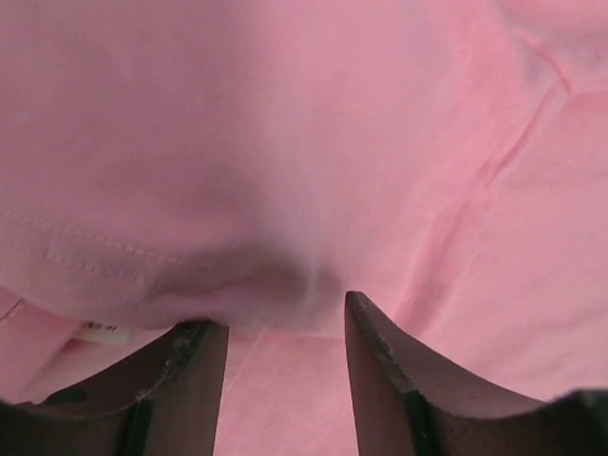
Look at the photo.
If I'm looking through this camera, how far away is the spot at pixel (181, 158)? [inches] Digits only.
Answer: 5.0
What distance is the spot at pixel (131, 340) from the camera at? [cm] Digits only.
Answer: 13.0
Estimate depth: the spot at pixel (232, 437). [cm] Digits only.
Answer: 16.8
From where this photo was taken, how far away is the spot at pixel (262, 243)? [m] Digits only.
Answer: 0.135
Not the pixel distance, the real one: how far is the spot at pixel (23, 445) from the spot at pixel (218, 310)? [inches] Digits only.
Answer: 3.4
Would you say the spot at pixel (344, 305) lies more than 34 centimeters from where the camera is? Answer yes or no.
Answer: no
